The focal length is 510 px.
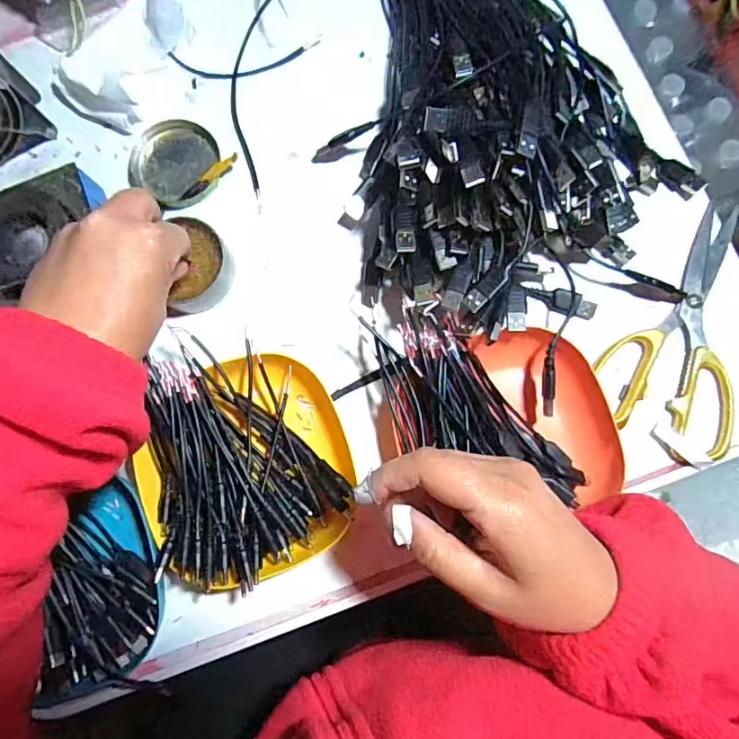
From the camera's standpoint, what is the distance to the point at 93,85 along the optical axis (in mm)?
380

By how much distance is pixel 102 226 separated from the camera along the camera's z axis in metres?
0.255

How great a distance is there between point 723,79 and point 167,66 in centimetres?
69.2

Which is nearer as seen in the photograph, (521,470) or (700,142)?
(521,470)

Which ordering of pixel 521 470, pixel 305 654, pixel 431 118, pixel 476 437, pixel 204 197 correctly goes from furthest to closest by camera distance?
pixel 305 654
pixel 204 197
pixel 476 437
pixel 431 118
pixel 521 470

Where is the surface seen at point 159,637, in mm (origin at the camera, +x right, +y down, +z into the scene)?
(-142, 182, 342)

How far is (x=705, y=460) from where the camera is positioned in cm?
34.2

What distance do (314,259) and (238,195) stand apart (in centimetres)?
7.6

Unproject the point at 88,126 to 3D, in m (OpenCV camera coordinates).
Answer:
(-0.224, -0.194, 0.405)

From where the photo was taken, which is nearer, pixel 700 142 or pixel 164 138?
pixel 164 138

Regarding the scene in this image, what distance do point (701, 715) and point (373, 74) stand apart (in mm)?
447

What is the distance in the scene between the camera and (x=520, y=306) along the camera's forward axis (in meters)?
0.337

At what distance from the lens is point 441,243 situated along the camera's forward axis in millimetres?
336

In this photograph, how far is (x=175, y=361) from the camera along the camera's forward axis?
33.3 cm

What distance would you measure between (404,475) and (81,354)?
161 millimetres

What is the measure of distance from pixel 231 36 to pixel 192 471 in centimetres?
34.1

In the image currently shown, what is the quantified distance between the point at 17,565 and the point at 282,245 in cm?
26.1

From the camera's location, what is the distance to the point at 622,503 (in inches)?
11.53

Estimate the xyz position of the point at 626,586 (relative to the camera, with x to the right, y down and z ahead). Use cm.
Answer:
(12.4, 10.5, 24.2)

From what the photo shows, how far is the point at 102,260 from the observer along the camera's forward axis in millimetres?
251

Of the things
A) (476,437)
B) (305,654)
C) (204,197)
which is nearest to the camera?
(476,437)

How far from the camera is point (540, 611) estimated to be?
0.751 ft

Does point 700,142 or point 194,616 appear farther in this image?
point 700,142
